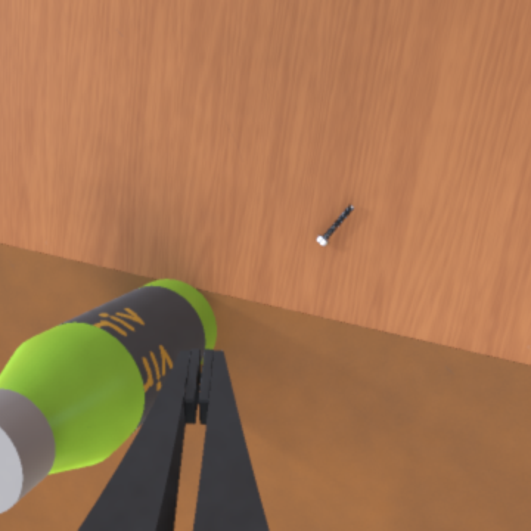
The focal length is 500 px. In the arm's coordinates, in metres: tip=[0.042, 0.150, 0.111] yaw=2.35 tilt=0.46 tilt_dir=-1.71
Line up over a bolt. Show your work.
Bolt: pixel (334, 226)
Going straight down, the gripper lands at: (292, 272)
Error right in the picture ≈ 0.018 m
Error up in the picture ≈ 0.021 m
Picture right, in the arm's axes = (cos(yaw), sin(yaw)) = (cos(2.35), sin(2.35)) = (-0.703, 0.711)
Picture up, in the arm's axes = (-sin(yaw), cos(yaw)) = (-0.711, -0.703)
Move = error right · picture right + error up · picture up = 0.018 · (-0.703, 0.711) + 0.021 · (-0.711, -0.703) = (-0.028, -0.002) m
Goal = tip + move = (0.042, 0.150) + (-0.028, -0.002) = (0.014, 0.148) m
Length of the move = √((-0.028)² + (-0.002)²) = 0.028 m
Lined up before the move (within 0.02 m)? 0.028 ≥ 0.02, so no
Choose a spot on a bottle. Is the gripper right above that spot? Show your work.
Bottle: pixel (70, 396)
Going straight down, the gripper lands at: (292, 272)
Error right in the picture ≈ -0.044 m
Error up in the picture ≈ -0.021 m
Picture right, in the arm's axes = (cos(yaw), sin(yaw)) = (cos(2.35), sin(2.35)) = (-0.703, 0.711)
Picture up, in the arm's axes = (-sin(yaw), cos(yaw)) = (-0.711, -0.703)
Move = error right · picture right + error up · picture up = -0.044 · (-0.703, 0.711) + (-0.021) · (-0.711, -0.703) = (0.046, -0.017) m
Goal = tip + move = (0.042, 0.150) + (0.046, -0.017) = (0.088, 0.133) m
Length of the move = √(0.046² + (-0.017)²) = 0.049 m
Lined up (within 0.02 m)? 0.049 ≥ 0.02, so no
